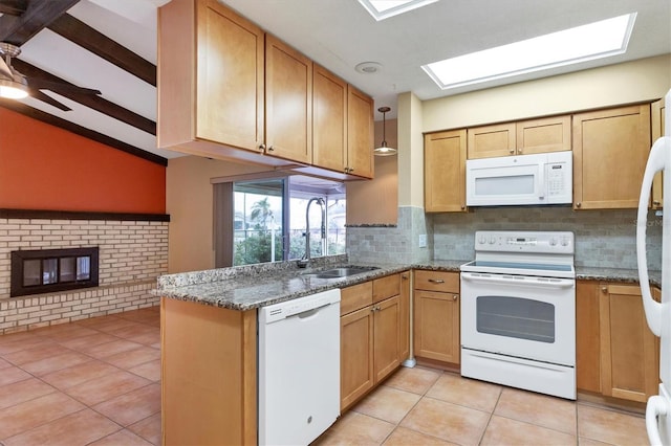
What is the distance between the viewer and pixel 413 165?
3312mm

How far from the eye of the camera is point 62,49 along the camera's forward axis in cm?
339

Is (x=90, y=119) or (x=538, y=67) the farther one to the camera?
(x=90, y=119)

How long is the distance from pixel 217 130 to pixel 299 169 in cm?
95

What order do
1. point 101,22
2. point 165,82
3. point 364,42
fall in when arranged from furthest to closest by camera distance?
1. point 101,22
2. point 364,42
3. point 165,82

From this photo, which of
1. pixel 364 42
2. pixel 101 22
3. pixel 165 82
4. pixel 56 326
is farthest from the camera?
pixel 56 326

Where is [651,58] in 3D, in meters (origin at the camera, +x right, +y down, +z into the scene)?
(2.24, -1.17, 2.60)

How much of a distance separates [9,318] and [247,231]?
3.09 m

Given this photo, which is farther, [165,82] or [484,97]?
[484,97]

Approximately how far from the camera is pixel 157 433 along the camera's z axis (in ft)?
7.14

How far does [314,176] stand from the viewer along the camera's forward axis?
3.13 meters

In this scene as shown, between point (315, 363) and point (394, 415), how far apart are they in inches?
31.7

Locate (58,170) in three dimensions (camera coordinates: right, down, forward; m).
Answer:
(-3.78, -0.72, 5.01)

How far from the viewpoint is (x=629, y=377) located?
237 centimetres

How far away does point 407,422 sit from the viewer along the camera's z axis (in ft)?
7.43

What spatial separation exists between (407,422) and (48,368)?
306 cm

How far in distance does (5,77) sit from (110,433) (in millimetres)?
2649

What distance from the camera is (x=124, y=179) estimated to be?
5.71m

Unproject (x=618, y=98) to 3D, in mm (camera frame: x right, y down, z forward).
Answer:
(2062, -907, 2678)

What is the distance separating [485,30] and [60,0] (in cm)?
274

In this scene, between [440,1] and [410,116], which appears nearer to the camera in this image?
[440,1]

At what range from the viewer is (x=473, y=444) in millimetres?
2047

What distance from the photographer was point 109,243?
5.45 meters
